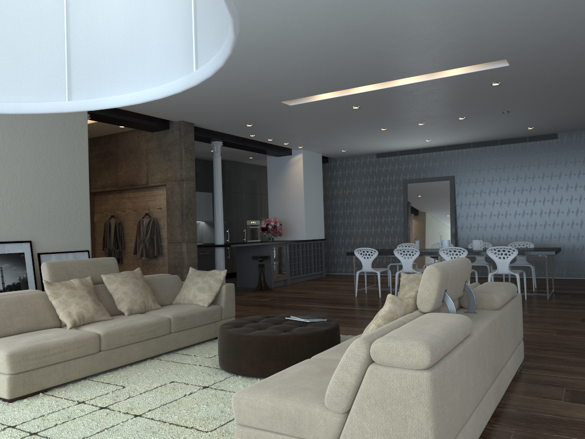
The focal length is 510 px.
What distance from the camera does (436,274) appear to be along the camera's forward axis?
8.96 feet

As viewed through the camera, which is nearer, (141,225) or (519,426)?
(519,426)

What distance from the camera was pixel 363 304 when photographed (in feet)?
25.3

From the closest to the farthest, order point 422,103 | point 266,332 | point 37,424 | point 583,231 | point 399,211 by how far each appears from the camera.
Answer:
point 37,424
point 266,332
point 422,103
point 583,231
point 399,211

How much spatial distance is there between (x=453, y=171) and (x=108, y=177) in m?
7.40

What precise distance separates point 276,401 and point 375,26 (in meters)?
3.56

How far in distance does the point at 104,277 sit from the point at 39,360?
1.31 metres

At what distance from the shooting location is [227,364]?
407cm

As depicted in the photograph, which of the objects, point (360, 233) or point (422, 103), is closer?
point (422, 103)

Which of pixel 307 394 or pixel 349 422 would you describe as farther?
pixel 307 394

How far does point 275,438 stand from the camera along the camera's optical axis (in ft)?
7.71

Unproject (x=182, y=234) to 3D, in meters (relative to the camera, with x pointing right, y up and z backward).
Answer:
(-1.78, -0.24, -8.21)

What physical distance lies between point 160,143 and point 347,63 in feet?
13.2

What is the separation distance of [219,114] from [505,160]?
258 inches

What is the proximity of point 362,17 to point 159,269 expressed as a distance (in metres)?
5.73

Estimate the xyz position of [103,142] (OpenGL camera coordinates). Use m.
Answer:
(-3.44, 1.41, -9.23)

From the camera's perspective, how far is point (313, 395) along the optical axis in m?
2.34

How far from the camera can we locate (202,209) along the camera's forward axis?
1254 centimetres

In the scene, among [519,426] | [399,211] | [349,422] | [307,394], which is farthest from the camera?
[399,211]

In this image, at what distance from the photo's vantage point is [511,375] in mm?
3523

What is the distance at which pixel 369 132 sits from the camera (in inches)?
385

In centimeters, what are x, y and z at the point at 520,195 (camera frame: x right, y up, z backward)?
(486, 52, -1082)

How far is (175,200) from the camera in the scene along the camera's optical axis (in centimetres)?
829
